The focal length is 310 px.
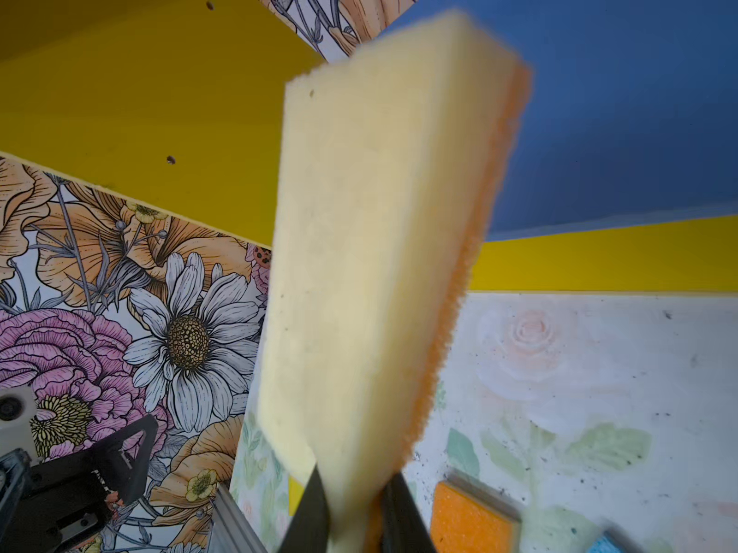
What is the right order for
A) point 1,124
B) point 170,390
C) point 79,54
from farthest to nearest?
1. point 170,390
2. point 79,54
3. point 1,124

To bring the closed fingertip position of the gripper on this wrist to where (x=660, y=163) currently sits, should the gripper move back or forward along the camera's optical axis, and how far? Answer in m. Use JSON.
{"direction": "forward", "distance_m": 0.036}

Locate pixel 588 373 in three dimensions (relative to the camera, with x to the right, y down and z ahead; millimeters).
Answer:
(168, 71, 243)

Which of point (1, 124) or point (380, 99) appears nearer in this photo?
point (380, 99)

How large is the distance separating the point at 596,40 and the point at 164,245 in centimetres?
65.5

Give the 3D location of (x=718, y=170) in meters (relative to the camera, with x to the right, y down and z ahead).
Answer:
(0.120, -0.034, 0.115)

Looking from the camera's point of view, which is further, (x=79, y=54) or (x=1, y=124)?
(x=79, y=54)

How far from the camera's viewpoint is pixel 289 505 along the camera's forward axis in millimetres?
454

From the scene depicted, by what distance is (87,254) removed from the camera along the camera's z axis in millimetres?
502

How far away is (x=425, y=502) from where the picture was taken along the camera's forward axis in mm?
307

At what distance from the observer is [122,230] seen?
535mm

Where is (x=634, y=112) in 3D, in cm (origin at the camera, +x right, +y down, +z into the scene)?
(10.9, -6.3, 13.7)

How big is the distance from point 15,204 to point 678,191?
727mm

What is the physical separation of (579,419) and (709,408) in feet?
0.230

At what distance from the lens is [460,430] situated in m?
0.302

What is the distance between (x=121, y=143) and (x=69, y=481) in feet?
0.905

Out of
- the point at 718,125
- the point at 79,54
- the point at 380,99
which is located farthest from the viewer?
the point at 79,54

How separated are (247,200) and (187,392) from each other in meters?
0.506

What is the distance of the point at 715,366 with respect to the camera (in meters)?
0.200

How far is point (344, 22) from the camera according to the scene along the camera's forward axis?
0.442 meters

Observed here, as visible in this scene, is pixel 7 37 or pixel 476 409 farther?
pixel 476 409

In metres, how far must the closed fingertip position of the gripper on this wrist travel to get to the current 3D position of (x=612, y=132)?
0.164

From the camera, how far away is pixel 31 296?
455 mm

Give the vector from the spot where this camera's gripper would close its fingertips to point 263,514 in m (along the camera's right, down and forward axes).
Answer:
(-0.175, 0.324, 0.407)

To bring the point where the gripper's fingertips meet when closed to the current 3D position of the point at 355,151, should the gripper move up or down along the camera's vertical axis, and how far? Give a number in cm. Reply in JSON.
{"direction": "up", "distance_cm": 8.1}

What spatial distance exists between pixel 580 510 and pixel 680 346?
12.8 centimetres

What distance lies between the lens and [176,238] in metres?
0.593
